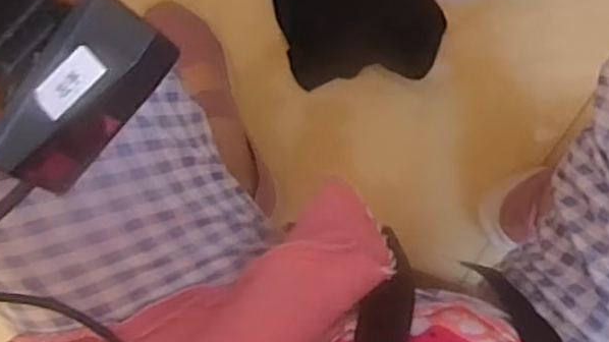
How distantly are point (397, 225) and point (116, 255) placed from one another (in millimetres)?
597

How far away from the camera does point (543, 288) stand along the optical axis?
1.407ft

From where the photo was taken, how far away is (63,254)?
325 millimetres

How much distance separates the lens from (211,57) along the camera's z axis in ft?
2.27

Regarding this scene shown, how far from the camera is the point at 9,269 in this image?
1.059 ft

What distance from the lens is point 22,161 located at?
22.6 centimetres

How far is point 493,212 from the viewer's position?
72.3cm

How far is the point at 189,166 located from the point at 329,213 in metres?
0.09

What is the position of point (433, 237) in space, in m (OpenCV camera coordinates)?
(0.165, 0.088, 0.876)

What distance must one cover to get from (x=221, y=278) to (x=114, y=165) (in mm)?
105

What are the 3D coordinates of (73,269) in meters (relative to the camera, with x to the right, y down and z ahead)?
(-0.113, 0.048, 0.328)

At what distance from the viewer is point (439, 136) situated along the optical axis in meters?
0.86

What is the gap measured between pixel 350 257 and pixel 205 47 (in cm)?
39.1

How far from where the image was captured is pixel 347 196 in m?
0.42

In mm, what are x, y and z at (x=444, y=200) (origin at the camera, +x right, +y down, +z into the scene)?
(176, 39, 866)

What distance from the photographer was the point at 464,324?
1.239 ft
